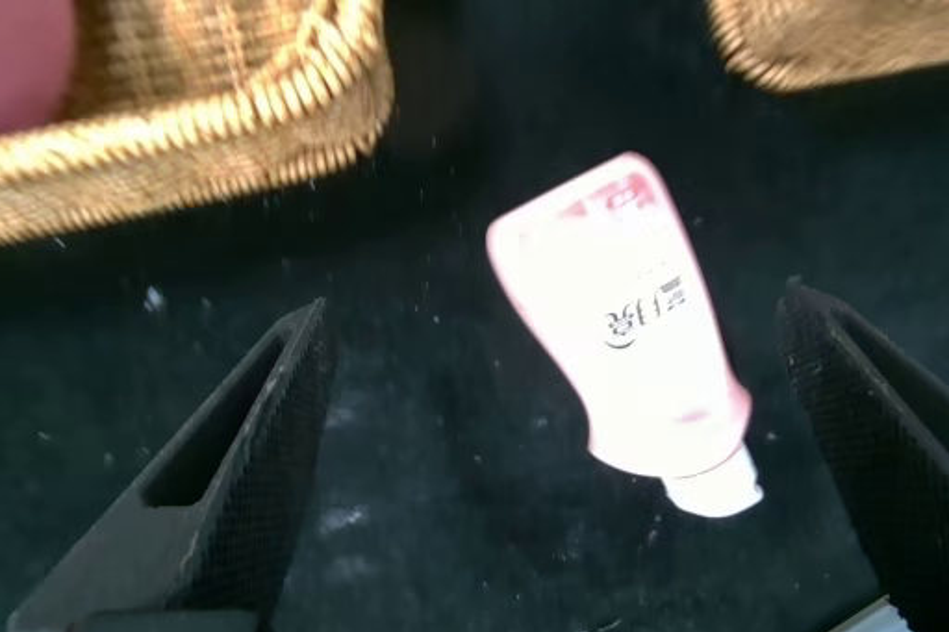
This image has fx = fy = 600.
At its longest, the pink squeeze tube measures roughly 0.10 metres.
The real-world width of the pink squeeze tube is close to 0.05 metres.
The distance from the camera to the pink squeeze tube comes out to 0.17 metres.
